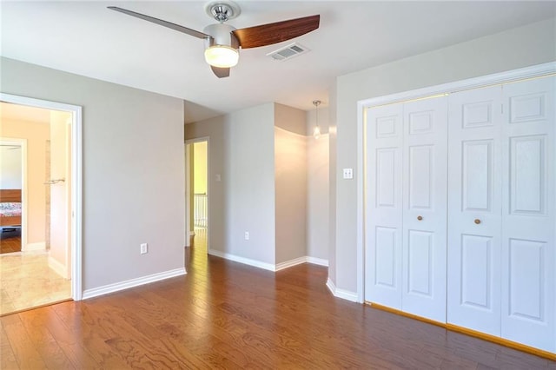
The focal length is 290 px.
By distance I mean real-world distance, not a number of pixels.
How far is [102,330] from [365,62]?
344 centimetres

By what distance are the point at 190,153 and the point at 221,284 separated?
133 inches

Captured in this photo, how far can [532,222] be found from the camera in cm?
223

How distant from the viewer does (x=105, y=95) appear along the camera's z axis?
3.41 m

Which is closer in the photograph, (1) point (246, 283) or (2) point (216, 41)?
(2) point (216, 41)

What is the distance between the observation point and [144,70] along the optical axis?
10.1 feet

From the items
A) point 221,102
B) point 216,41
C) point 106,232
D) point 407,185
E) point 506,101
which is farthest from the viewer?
point 221,102

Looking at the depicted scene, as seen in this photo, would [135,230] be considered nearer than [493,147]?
No

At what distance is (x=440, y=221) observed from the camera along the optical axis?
8.72 ft

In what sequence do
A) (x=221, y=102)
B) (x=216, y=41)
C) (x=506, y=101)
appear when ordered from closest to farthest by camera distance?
1. (x=216, y=41)
2. (x=506, y=101)
3. (x=221, y=102)

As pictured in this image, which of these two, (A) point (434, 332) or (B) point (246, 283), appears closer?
(A) point (434, 332)

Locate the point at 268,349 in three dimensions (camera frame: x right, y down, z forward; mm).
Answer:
(-77, 1267, 2254)

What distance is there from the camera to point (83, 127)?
3.26 m

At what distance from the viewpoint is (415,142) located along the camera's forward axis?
2789 mm

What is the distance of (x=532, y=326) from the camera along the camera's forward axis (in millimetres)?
2225

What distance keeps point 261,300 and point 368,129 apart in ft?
7.13

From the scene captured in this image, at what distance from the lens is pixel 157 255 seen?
3.89 metres

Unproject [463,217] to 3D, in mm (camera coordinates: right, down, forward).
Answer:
(1612, 283, 2545)

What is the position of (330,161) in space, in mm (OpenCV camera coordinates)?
(643, -292, 3582)

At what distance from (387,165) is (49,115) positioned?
5432mm

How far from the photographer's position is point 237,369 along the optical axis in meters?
2.01

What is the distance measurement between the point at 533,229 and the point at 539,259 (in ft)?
0.73

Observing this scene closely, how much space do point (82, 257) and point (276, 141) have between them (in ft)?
9.27
